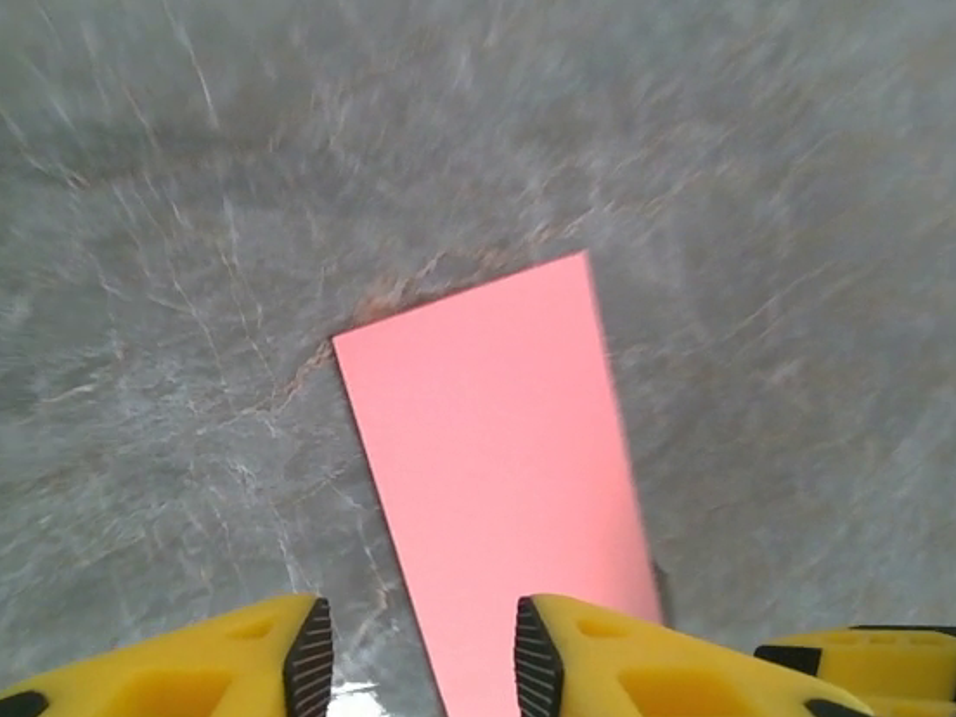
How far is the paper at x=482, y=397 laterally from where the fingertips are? About 1.7 centimeters to the right.
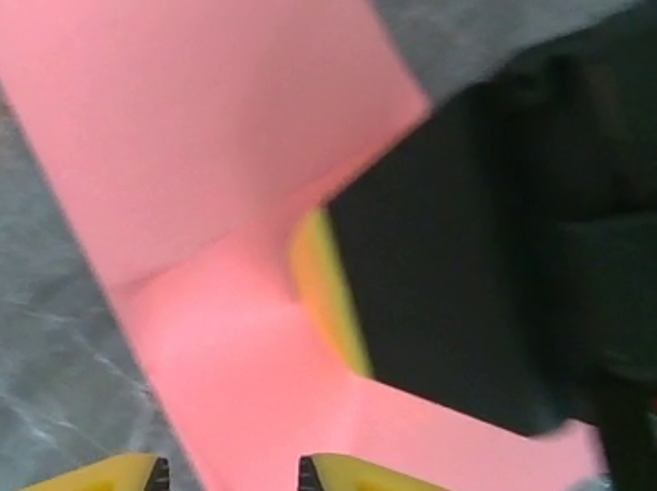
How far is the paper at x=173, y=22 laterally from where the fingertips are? About 1.6 centimeters to the left.
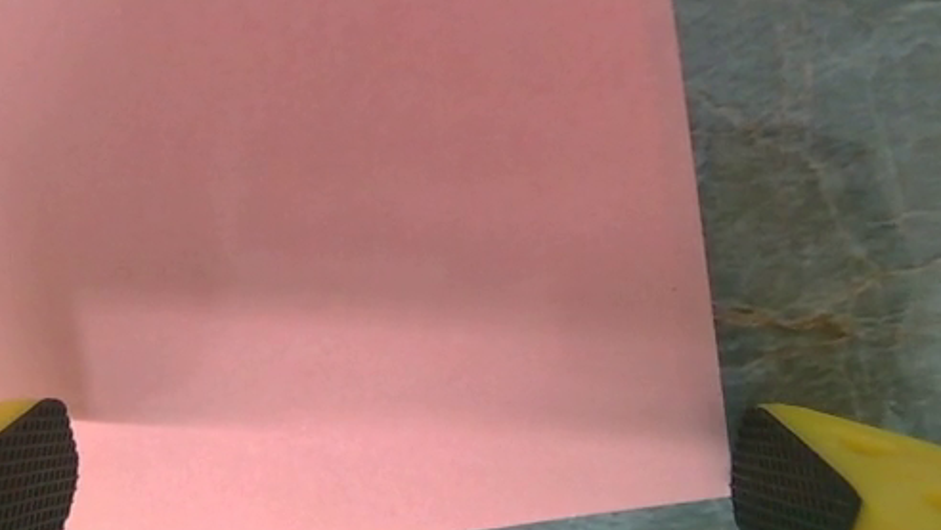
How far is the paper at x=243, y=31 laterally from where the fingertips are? About 1.8 centimeters to the left.
